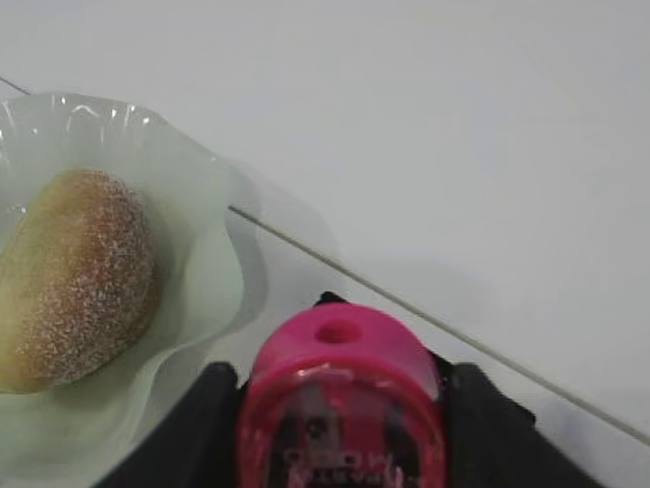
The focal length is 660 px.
How far is point (484, 464) from where the picture was taken (centimetres)? Roughly 8.8 centimeters.
Estimate the distance from the camera to point (478, 466). (in centimetres) It's about 9.1 centimeters away.
What's the depth to point (19, 387) (centimetres)? Around 27.1 centimeters.
Between point (339, 65) and point (172, 160), which is nearer the lens? Going with point (172, 160).
